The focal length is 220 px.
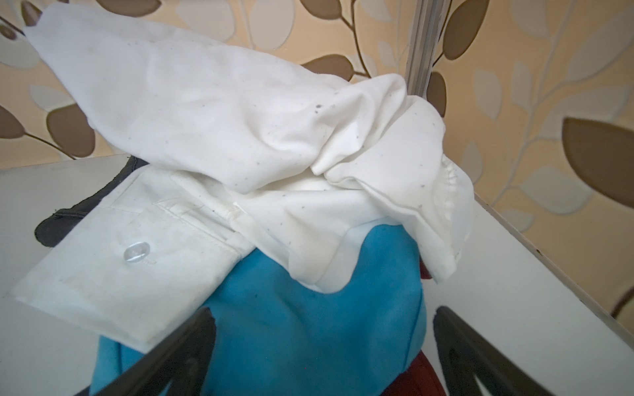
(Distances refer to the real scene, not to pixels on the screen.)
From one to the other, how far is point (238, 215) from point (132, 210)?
0.068 metres

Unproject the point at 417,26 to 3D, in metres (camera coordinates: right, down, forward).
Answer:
(0.169, -0.277, 0.395)

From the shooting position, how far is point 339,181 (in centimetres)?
12.8

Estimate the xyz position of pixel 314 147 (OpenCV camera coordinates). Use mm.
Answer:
(-4, -25, 129)

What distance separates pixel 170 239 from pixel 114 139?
0.220 feet

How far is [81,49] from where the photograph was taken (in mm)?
139

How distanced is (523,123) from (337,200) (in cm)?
29.8

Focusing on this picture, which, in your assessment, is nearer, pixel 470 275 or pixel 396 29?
pixel 470 275

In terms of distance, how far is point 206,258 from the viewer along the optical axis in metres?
0.121

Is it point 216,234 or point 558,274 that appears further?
point 558,274

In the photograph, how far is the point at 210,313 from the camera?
0.099 m

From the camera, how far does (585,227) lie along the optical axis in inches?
9.06

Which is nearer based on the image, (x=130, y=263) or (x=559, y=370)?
(x=130, y=263)

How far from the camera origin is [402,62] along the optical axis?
0.435 meters

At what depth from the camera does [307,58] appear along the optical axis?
0.401 meters

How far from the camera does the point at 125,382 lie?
0.062 metres

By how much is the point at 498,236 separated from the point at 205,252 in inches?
11.35

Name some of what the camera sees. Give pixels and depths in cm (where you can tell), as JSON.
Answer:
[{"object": "teal cloth", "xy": [309, 326]}, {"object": "clear button", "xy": [137, 251]}, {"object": "white shirt", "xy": [240, 119], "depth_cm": 13.0}]
